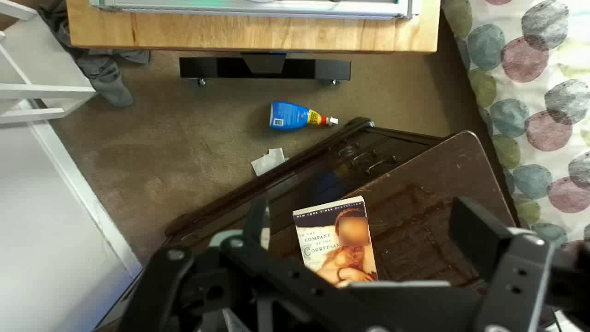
Operator: Along the viewing direction, how far away is point <573, 79>? Answer in a sentence.
Robot: Seen from the camera, point <573, 79> lies at a depth of 1.044 meters.
Operator: How far back from the lens is the dark dresser seen at <414, 202>? Answer in a sentence.
Robot: The distance between the camera and the dark dresser seen at <414, 202> comes out to 0.660 meters.
Operator: Okay, the book seen at <333, 239> versus the carpet seen at <193, 152>: which one's closer to the camera? Answer in a sentence.
Robot: From the camera's viewpoint, the closer of the book seen at <333, 239> and the carpet seen at <193, 152> is the book.
Operator: What is the distance between the camera and point <551, 37>? Tell me briefly.
Robot: The picture puts point <551, 37> at a depth of 1.020 meters.
Operator: Give the 3D distance separating the blue bottle seen at <290, 115> and point <107, 79>. Answer in a sentence.
Robot: The direct distance between the blue bottle seen at <290, 115> and point <107, 79> works out to 0.669 meters.
Operator: From this vantage point, how far off is point <109, 55>? Tell me briefly.
Robot: Point <109, 55> appears at a camera distance of 1.246 meters.
Operator: Please estimate how far the book seen at <333, 239> lies from the carpet seen at <193, 152>. Answer in a sentence.
Robot: Measured in 3D, the distance from the book seen at <333, 239> to the carpet seen at <193, 152> is 0.908 meters.
